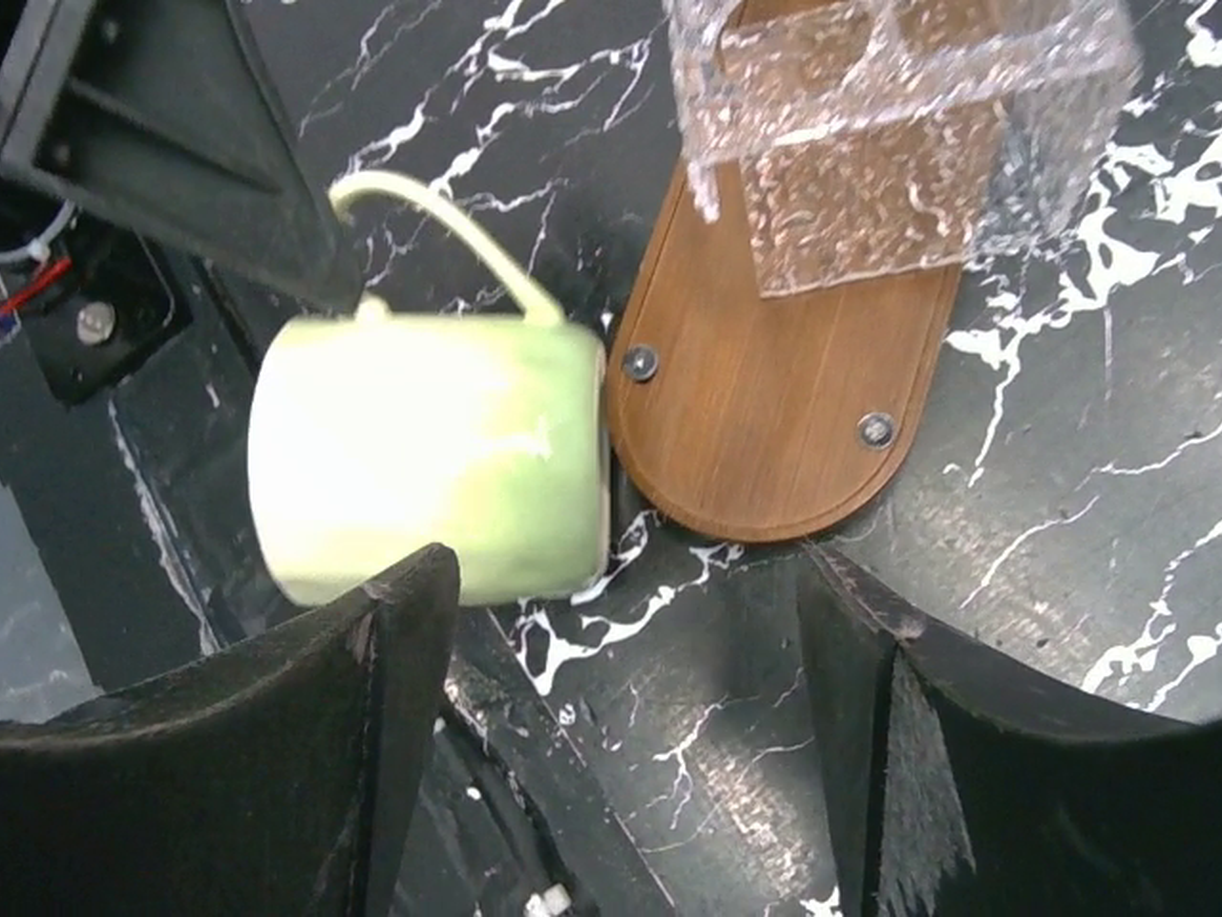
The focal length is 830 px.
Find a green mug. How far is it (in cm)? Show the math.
Location: (424, 421)
Endpoints: (256, 388), (600, 388)
Span in the image = 600 - 256 = 344 px
Actual span ≈ 8.9 cm
Depth = focal length × actual span / span in the image = 830 × 8.9 / 344 = 21.5 cm
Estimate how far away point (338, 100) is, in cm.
36.1
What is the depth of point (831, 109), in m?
0.19
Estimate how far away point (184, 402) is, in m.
0.35
